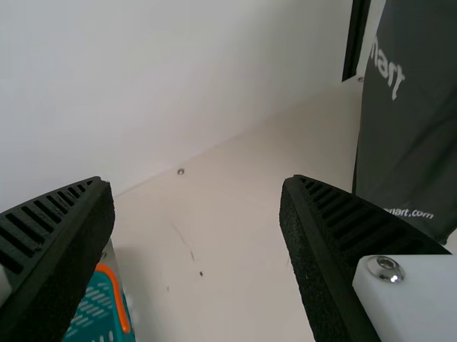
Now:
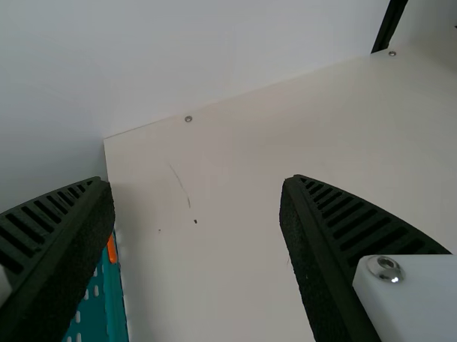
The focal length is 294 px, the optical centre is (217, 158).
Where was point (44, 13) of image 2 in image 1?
[33, 107]
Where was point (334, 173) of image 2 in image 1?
hidden
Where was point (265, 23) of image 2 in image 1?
[236, 76]
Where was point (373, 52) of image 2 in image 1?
[343, 80]
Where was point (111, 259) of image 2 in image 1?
[124, 329]
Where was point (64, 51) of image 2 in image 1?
[56, 135]
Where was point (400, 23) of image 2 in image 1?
[362, 52]
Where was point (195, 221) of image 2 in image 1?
[201, 274]
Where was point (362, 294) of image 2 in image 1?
on the gripper
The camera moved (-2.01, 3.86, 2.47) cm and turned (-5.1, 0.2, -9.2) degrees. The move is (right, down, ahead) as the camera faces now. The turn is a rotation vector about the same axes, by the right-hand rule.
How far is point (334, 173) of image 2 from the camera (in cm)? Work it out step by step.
In image 1: hidden, so can't triangulate
Depth: about 47.4 cm
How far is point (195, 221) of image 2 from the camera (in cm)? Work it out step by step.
In image 1: (201, 274)
Lens distortion: small
Without the rotation = (201, 274) rotated by (5.1, -0.2, 9.2) degrees = (185, 241)
Shift in y = 241 - 221 = 20 px
Pixels from centre = 241 - 158 = 83 px
Depth = (focal length * move down - pixels from centre * move ahead) / shift = (294 * 3.86 - 83 * 2.47) / 20 = (1134.84 - 205.01) / 20 = 929.83 / 20 = 46.5 cm
